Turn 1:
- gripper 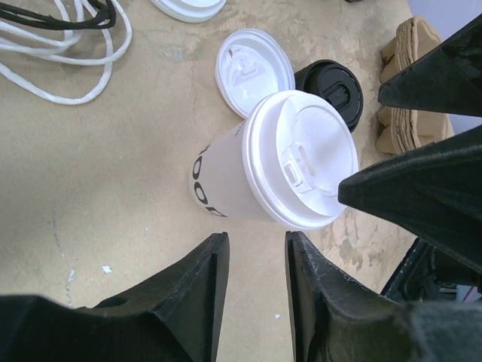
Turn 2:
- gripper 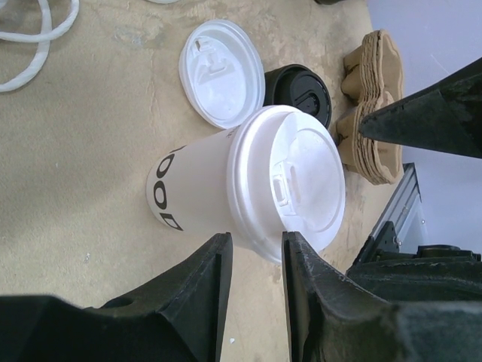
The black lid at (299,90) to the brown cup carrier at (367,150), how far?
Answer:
About 129 millimetres.
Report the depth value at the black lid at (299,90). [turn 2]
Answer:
About 317 millimetres.
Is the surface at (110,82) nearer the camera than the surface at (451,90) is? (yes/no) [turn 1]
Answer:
No.
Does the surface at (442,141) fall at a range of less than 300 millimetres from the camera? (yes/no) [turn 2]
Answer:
Yes.
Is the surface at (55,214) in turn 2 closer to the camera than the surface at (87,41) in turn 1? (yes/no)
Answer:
Yes.
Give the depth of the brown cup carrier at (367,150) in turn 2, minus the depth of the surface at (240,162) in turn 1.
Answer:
195 millimetres.
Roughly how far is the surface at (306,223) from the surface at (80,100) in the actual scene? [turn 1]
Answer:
About 179 millimetres.
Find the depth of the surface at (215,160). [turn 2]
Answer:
About 172 millimetres.
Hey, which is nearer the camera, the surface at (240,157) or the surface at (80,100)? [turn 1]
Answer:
The surface at (240,157).
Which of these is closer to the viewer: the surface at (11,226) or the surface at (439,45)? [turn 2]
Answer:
The surface at (11,226).
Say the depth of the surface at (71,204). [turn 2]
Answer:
About 208 millimetres.
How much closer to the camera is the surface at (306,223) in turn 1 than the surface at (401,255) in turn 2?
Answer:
338 millimetres.
